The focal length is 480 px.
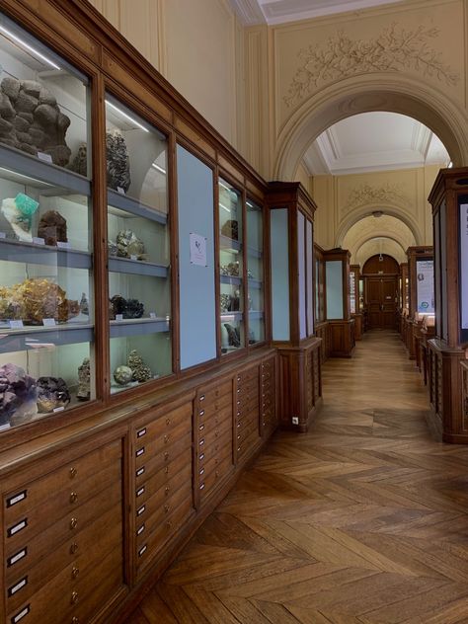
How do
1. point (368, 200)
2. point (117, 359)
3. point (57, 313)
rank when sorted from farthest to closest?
1. point (368, 200)
2. point (117, 359)
3. point (57, 313)

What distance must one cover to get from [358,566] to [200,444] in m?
1.22

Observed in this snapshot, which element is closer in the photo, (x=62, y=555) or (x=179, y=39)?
(x=62, y=555)

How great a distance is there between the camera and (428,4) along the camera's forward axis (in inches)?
215

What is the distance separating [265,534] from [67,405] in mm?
1801

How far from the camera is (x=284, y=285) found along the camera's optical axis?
5.82 metres

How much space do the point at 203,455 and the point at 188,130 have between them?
2.30 metres

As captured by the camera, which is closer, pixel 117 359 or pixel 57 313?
pixel 57 313

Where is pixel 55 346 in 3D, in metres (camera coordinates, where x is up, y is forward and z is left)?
(-0.15, 2.11, 0.79)

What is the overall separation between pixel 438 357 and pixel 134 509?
4325mm

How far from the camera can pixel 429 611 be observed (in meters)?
2.38

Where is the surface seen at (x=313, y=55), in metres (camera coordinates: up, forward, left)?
(3.15, 5.87, -0.98)

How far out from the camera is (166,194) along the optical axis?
3.14 m

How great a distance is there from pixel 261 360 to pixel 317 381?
88.4 inches

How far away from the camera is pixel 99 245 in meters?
2.30

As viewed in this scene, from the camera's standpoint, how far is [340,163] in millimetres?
11742

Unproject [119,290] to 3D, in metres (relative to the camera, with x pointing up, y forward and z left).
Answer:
(0.12, 2.72, 0.65)

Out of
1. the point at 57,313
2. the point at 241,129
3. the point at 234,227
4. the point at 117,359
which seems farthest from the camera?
the point at 241,129

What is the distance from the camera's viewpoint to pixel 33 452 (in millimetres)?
1670

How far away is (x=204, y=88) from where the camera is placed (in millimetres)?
4477

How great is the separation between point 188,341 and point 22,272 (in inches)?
61.2

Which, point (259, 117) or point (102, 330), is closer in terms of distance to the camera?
point (102, 330)

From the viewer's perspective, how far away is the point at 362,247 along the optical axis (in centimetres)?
2489
